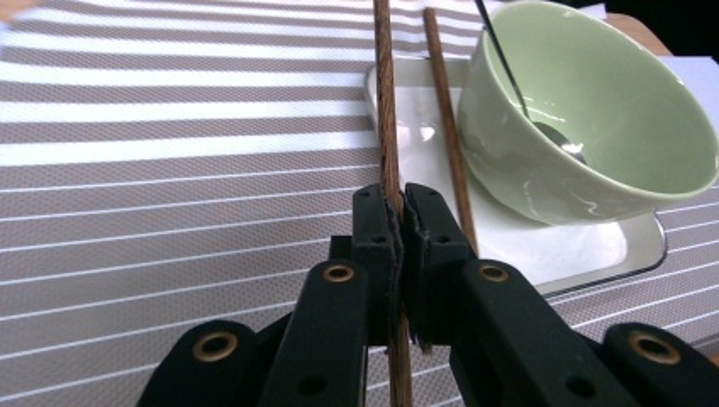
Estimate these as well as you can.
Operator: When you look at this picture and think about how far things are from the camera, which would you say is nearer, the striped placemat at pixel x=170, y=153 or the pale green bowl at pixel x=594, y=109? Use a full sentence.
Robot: Of the striped placemat at pixel x=170, y=153 and the pale green bowl at pixel x=594, y=109, the one in front from the camera's view is the striped placemat.
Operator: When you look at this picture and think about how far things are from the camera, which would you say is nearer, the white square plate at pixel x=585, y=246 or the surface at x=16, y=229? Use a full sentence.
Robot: Of the white square plate at pixel x=585, y=246 and the surface at x=16, y=229, the one in front from the camera's view is the surface at x=16, y=229.
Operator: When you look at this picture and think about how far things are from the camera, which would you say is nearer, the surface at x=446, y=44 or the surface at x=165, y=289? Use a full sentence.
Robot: Of the surface at x=446, y=44 and the surface at x=165, y=289, the one in front from the camera's view is the surface at x=165, y=289.
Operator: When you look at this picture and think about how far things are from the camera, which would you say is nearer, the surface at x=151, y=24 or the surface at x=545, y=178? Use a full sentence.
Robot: Of the surface at x=151, y=24 and the surface at x=545, y=178, the one in front from the camera's view is the surface at x=545, y=178.
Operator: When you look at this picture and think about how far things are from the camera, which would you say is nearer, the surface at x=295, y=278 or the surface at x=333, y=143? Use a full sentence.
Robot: Of the surface at x=295, y=278 and the surface at x=333, y=143, the one in front from the camera's view is the surface at x=295, y=278.
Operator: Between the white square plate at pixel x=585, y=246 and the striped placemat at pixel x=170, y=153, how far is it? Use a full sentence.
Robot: The striped placemat at pixel x=170, y=153 and the white square plate at pixel x=585, y=246 are 222 millimetres apart.
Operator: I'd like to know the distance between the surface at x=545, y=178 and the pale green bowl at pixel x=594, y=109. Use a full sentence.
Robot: The surface at x=545, y=178 and the pale green bowl at pixel x=594, y=109 are 100 millimetres apart.
